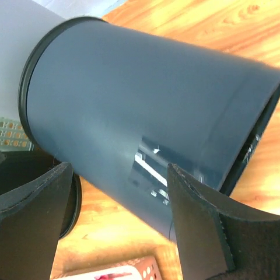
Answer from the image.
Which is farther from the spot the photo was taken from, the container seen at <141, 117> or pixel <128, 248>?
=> pixel <128, 248>
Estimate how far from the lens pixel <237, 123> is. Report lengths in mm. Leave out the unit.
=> 178
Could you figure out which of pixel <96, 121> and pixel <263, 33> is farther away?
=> pixel <263, 33>
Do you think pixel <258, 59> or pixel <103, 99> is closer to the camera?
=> pixel <103, 99>
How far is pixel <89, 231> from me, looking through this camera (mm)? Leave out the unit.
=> 499
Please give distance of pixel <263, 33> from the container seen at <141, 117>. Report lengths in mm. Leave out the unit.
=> 286
